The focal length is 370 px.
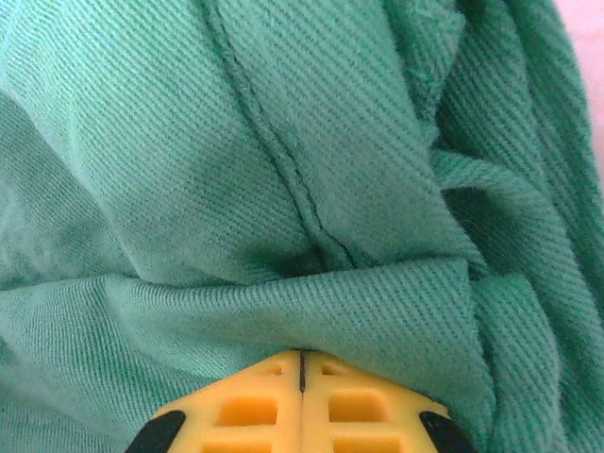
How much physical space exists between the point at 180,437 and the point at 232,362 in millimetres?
37

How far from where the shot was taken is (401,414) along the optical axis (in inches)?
2.44

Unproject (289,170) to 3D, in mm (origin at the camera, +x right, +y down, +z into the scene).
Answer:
(-2, -11, 67)

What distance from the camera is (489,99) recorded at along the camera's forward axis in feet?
0.222

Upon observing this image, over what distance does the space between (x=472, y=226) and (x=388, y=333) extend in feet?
0.103

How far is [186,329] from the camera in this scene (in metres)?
0.090

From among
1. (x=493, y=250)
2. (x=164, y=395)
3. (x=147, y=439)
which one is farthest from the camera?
(x=164, y=395)

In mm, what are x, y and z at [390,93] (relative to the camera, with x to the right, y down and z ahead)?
(14, -22, 59)

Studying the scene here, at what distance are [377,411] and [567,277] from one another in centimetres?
4.5

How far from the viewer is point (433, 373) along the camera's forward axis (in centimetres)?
6.6

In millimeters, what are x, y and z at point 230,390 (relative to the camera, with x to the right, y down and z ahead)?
(-14, 30, 70)

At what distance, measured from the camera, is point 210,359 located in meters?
0.095

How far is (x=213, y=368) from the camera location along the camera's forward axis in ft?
0.315

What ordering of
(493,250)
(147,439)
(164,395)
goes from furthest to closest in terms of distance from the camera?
(164,395) > (493,250) > (147,439)

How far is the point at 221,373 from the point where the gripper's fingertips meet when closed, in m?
0.022

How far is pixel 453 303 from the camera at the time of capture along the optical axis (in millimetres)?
63

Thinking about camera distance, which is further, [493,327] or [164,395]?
[164,395]

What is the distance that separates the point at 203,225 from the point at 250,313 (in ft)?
0.068

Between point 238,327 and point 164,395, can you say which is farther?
point 164,395

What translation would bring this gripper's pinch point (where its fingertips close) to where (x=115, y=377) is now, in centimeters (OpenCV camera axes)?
(-5.8, 0.9, 1.9)

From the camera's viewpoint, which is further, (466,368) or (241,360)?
(241,360)

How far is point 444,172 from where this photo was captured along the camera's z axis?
0.221 ft

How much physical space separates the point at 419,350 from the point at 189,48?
6.4 cm

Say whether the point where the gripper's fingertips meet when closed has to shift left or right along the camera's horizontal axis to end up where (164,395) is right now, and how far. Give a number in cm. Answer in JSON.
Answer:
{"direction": "left", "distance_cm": 4.1}

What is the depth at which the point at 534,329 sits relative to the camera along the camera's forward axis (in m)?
0.065

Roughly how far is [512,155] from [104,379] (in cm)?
12.4
